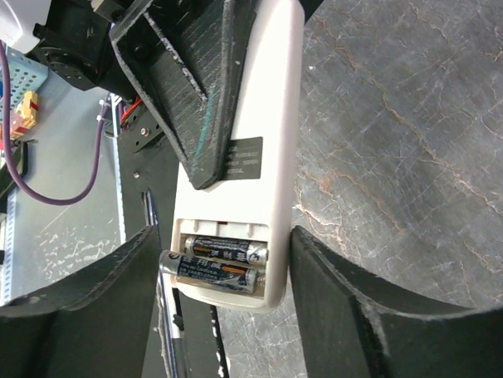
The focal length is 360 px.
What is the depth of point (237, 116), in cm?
14.7
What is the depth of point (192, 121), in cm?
15.2
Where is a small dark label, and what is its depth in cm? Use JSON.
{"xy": [245, 154], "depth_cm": 14.3}
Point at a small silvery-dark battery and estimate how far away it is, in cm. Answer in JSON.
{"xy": [237, 250], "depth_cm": 14.2}
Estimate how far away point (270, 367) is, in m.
0.28
